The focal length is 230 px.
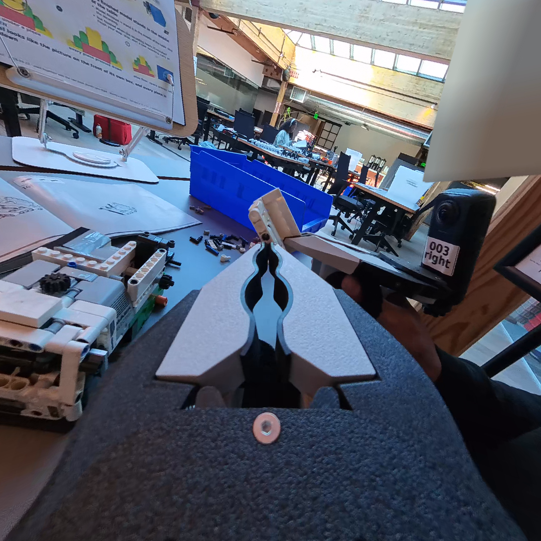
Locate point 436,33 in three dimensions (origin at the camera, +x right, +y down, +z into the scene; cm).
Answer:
(275.9, -392.9, 377.0)

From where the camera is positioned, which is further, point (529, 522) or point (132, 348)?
point (529, 522)

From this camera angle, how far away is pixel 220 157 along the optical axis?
55.8cm

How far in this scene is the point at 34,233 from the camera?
0.740 feet

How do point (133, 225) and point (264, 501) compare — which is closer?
point (264, 501)

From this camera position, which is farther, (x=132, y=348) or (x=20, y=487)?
(x=20, y=487)

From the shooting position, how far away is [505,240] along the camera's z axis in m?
0.551

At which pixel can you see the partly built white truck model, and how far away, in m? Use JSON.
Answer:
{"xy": [73, 295], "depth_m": 0.137}

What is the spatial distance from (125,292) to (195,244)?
0.203 metres

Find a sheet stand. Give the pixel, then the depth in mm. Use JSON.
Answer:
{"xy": [88, 58], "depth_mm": 354}

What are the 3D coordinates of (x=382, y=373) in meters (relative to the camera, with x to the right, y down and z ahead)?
(0.032, 0.029, 0.065)

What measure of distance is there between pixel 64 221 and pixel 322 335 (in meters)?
0.345

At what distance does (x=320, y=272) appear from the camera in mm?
212

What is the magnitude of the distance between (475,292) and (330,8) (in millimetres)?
6317

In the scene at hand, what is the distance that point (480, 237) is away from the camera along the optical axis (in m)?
0.202

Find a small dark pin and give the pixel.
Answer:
(265, 236)

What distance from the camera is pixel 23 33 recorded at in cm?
30.4

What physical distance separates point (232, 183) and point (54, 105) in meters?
4.460

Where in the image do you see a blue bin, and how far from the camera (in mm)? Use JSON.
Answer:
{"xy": [248, 187], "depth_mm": 438}

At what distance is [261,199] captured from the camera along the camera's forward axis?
0.597 feet

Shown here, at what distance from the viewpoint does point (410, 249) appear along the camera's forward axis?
4089 millimetres
